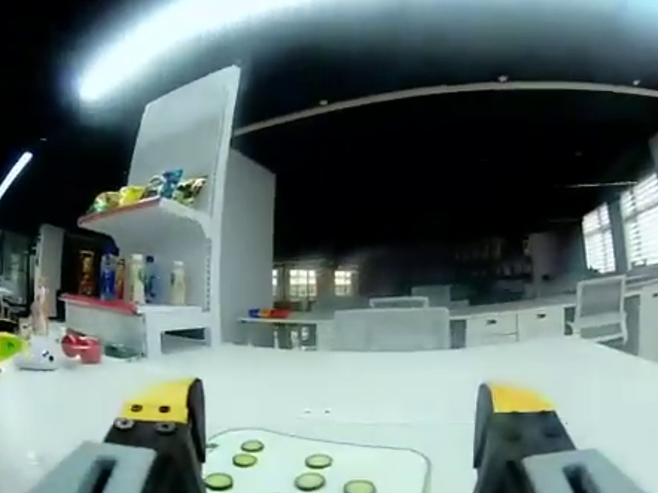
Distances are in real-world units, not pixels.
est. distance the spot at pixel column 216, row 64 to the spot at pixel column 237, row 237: 184.0 centimetres.
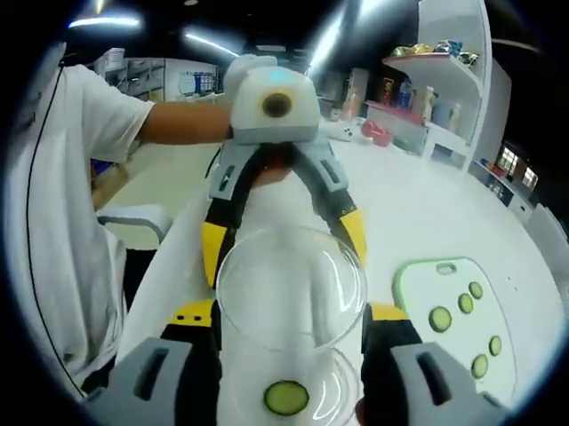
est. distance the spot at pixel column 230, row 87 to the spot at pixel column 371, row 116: 128.0 centimetres.
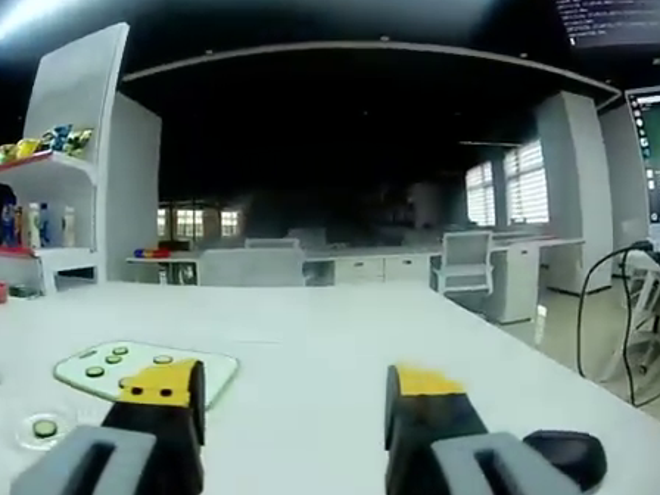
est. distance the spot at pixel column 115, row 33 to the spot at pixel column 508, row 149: 531.5 centimetres.
